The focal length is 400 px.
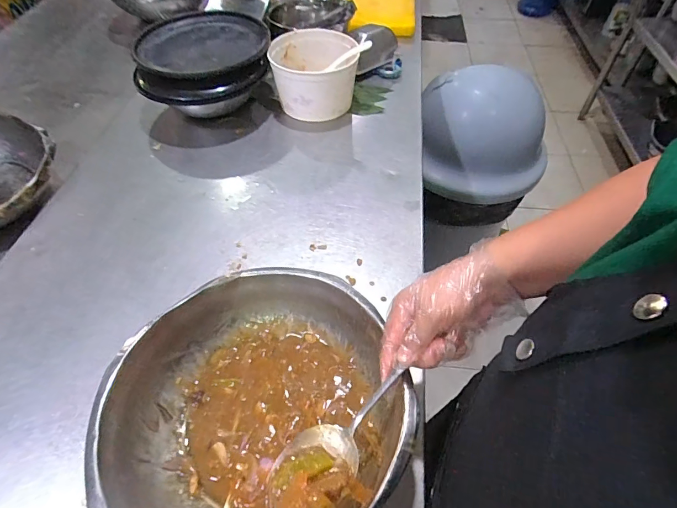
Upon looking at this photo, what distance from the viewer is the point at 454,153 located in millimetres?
1085

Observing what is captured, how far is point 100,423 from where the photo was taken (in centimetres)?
36.3

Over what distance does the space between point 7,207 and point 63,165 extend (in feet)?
0.66

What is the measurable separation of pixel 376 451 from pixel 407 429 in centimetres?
5.4

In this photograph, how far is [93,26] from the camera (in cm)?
130.7

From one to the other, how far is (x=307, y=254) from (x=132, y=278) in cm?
24.7

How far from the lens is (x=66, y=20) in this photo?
4.521 feet

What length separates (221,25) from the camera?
0.82m

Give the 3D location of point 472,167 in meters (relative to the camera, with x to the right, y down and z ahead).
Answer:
(0.371, -0.239, 1.093)

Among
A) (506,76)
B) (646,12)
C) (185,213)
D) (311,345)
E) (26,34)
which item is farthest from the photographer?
(646,12)

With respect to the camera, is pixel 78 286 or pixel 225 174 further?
pixel 225 174

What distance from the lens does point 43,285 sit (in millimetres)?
553

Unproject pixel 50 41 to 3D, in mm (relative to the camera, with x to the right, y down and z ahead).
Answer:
(-936, -690, 1284)

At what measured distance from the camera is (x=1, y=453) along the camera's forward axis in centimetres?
42.1

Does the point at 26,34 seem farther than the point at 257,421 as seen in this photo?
Yes

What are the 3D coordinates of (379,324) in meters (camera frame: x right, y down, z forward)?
(0.043, 0.073, 0.410)

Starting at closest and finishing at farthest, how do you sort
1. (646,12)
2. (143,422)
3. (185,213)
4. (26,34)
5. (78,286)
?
(143,422) → (78,286) → (185,213) → (26,34) → (646,12)

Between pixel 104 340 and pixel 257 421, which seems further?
pixel 104 340

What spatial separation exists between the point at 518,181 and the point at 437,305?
3.012 feet

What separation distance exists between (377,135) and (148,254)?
46.5cm

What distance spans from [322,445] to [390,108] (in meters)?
0.69

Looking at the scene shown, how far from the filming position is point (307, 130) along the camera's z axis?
77.7 centimetres

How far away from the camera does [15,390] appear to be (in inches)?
18.10
